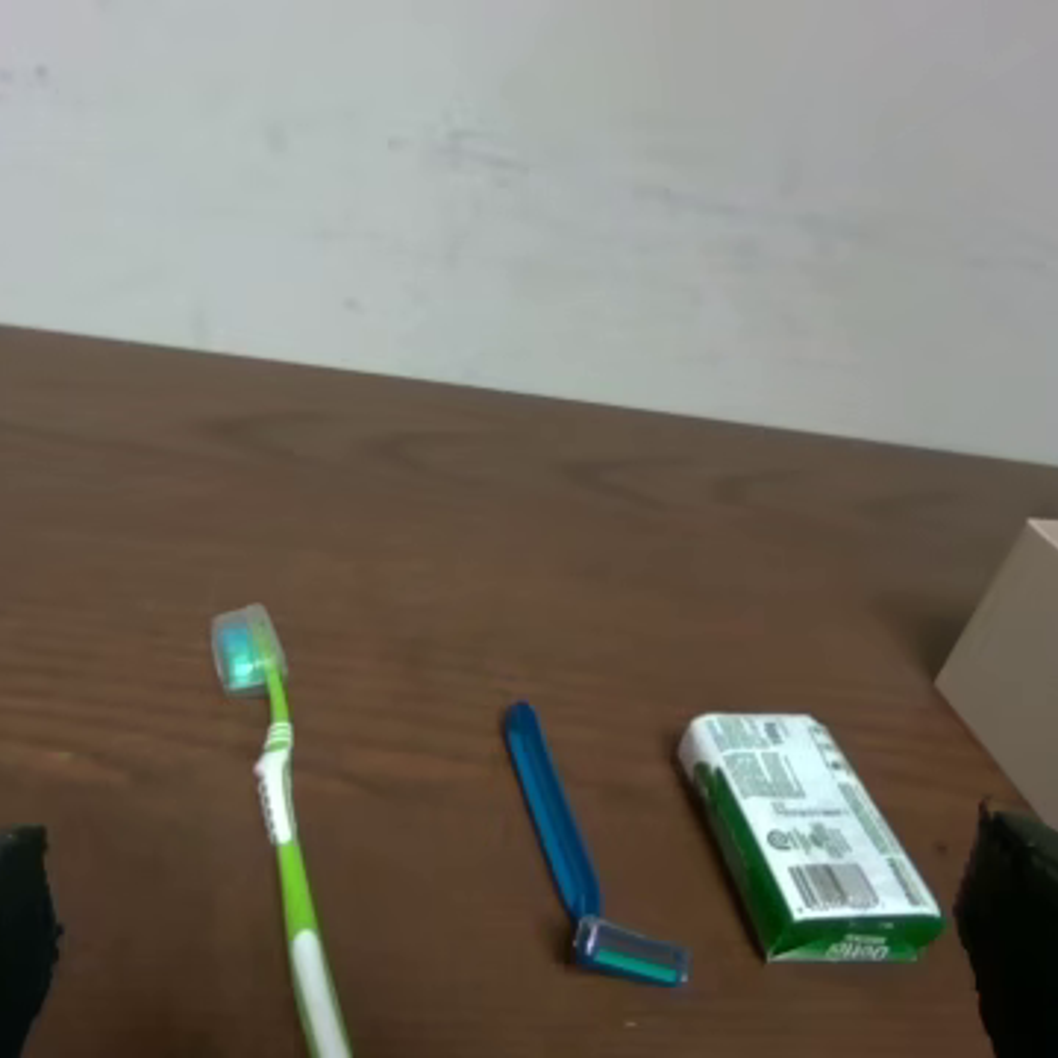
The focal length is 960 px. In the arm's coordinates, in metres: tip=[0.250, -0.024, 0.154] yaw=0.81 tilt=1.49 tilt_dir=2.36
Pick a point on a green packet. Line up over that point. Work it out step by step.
Green packet: pixel (830, 886)
Spot straight below the gripper: below the picture
Error right in the picture ~ 0.138 m
Error up in the picture ~ 0.127 m
Picture right, in the arm's axes = (cos(yaw), sin(yaw)) = (cos(0.81), sin(0.81)) = (0.689, 0.724)
Picture up, in the arm's axes = (-sin(yaw), cos(yaw)) = (-0.724, 0.689)
Move = error right * picture right + error up * picture up = 0.138 * (0.689, 0.724) + 0.127 * (-0.724, 0.689) = (0.003, 0.187) m
New position = tip + move = (0.250, -0.024) + (0.003, 0.187) = (0.253, 0.163) m
Length of the move = sqrt(0.003**2 + 0.187**2) = 0.187 m
Lined up before the move (within 0.02 m)? 0.187 >= 0.02, so no
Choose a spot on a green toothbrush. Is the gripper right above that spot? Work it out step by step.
Green toothbrush: pixel (251, 659)
Spot straight below the gripper: below the picture
Error right in the picture ~ -0.052 m
Error up in the picture ~ 0.207 m
Picture right, in the arm's axes = (cos(yaw), sin(yaw)) = (cos(0.81), sin(0.81)) = (0.689, 0.724)
Picture up, in the arm's axes = (-sin(yaw), cos(yaw)) = (-0.724, 0.689)
Move = error right * picture right + error up * picture up = -0.052 * (0.689, 0.724) + 0.207 * (-0.724, 0.689) = (-0.186, 0.105) m
New position = tip + move = (0.250, -0.024) + (-0.186, 0.105) = (0.064, 0.081) m
Length of the move = sqrt((-0.186)**2 + 0.105**2) = 0.214 m
Lined up (within 0.02 m)? 0.214 >= 0.02, so no
